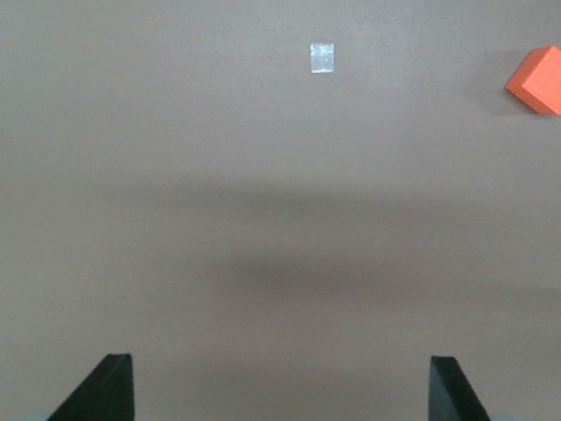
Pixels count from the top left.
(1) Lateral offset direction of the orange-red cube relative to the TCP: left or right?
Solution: Relative to the end effector, the orange-red cube falls on the right.
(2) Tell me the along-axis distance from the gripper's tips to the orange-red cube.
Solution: Ignoring sideways offset, the orange-red cube is ahead of the fingertips along the gripper's axis by 33.5 cm.
